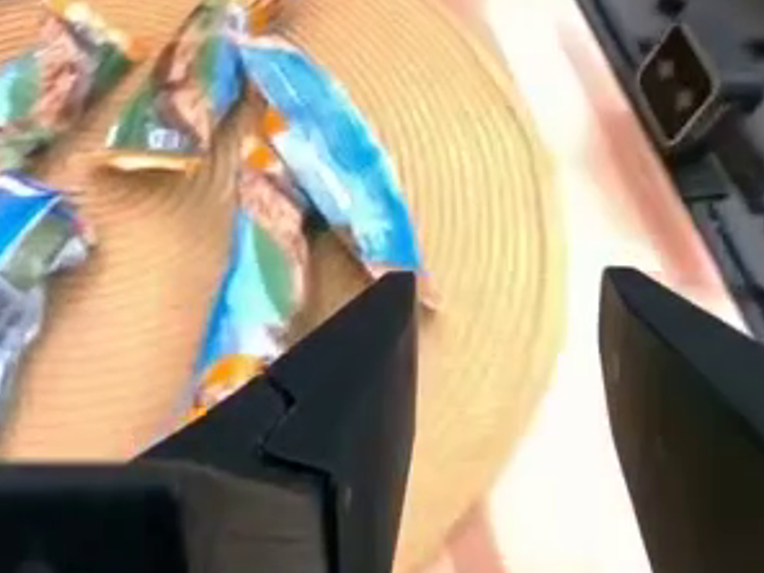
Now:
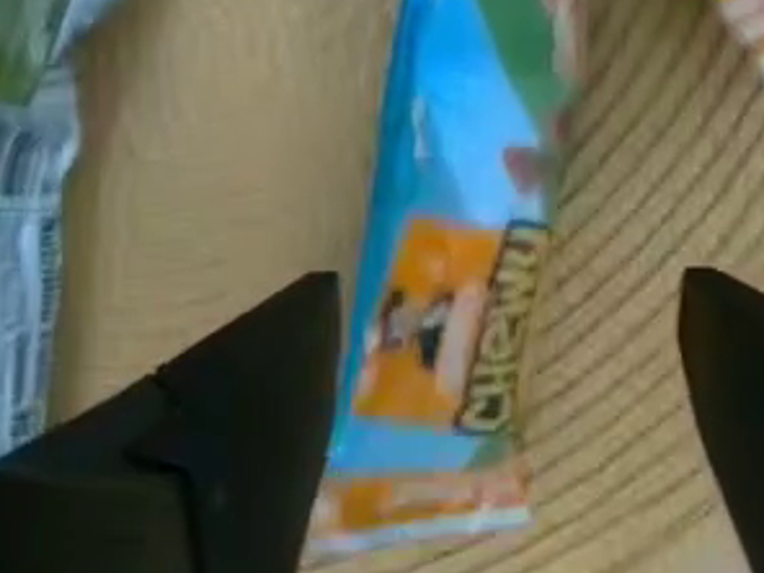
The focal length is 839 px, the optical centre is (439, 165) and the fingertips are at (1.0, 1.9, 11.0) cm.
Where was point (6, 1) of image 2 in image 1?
[33, 242]
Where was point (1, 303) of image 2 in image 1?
out of view
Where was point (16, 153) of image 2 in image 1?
[7, 323]
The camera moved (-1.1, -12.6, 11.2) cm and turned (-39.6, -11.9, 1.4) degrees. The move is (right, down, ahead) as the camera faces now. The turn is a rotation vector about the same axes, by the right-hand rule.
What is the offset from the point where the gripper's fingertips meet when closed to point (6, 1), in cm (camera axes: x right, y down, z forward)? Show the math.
Match in image 1: (33, 242)
Lens distortion: small
With the camera's turn undone = (33, 242) rotated by (39.6, 11.9, -1.4) degrees = (176, -379)
Shift in y = -379 − 1 = -380 px
Pixels from centre = -379 − 165 = -544 px
Depth = (focal length × move down − pixels from centre × move ahead) / shift = (839 × (-12.6) − (-544) × 11.2) / (-380) = (-10571.4 − (-6092.8)) / (-380) = -4478.6 / (-380) = 11.8 cm
Right of the camera = (x − centre x) × depth / focal length = (6 − 439) × 11.8 / 839 = -6.1 cm
Down from the camera = (y − centre y) × depth / focal length = (1 − 165) × 11.8 / 839 = -2.3 cm
From the fingertips = (right, down, depth) − fingertips = (-6.1, -2.3, 11.8) − (1.0, 1.9, 11.0) = (-7.1, -4.2, 0.8) cm
Between the fingers? no
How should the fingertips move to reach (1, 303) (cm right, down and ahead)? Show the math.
Match in image 1: out of view, so can't triangulate
Depth by eye ≈ 13.0 cm
Right of the camera = (x − centre x) × depth / focal length = (1 − 439) × 13.0 / 839 = -6.8 cm
Down from the camera = (y − centre y) × depth / focal length = (303 − 165) × 13.0 / 839 = 2.1 cm
From the fingertips = (right, down, depth) − fingertips = (-6.8, 2.1, 13.0) − (1.0, 1.9, 11.0) = (-7.8, 0.2, 2.0) cm
Between the fingers? no
